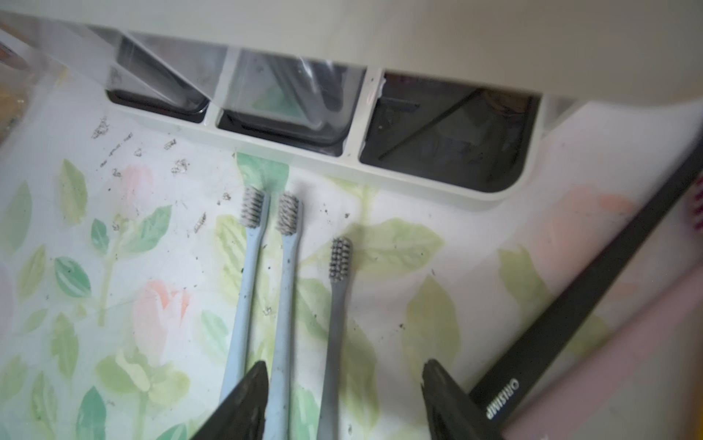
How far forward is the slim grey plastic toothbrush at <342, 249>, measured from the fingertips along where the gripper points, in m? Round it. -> Something like 0.04m.
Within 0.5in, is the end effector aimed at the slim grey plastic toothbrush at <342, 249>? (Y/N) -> N.
